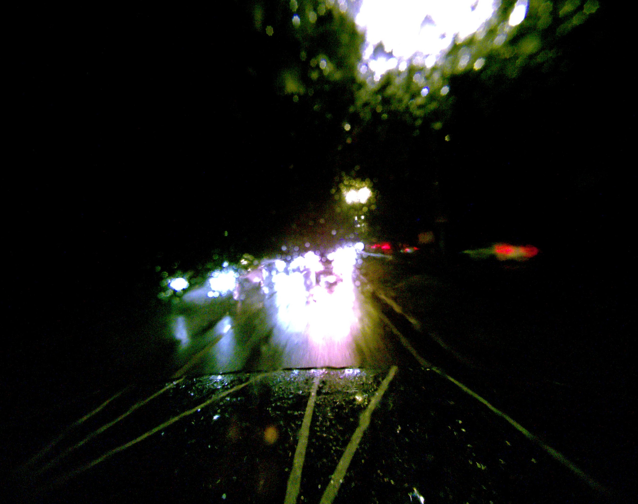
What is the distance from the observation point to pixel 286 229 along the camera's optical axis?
5692 centimetres

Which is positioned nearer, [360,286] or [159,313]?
[159,313]

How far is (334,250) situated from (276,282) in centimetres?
385

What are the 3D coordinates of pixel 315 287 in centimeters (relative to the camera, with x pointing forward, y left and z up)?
(1033, 22, -151)

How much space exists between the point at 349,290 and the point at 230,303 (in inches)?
181

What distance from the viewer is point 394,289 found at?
8.09m

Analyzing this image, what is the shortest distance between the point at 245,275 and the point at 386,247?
200 ft

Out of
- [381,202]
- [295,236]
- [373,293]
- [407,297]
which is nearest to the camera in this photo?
[381,202]

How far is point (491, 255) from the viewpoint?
49.9 ft

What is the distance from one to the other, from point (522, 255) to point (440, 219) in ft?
29.3

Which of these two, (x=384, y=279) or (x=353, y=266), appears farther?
(x=353, y=266)

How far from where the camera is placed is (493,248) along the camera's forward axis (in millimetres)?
15163

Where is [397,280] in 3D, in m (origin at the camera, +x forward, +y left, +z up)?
(9.85, -3.41, -1.14)

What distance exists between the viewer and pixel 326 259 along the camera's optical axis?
473 inches

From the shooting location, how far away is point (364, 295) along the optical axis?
26.5ft

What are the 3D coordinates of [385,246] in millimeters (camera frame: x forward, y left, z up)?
(65282, -18890, 2319)

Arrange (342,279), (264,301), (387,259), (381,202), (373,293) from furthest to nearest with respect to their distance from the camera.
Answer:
(387,259), (342,279), (373,293), (264,301), (381,202)

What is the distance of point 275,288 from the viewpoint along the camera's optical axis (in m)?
10.4

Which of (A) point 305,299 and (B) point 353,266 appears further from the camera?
(B) point 353,266

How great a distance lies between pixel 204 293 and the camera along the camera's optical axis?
6.76 metres

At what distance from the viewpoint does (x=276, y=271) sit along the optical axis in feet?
66.1

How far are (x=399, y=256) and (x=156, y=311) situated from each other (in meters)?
11.6

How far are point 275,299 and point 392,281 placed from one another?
500cm
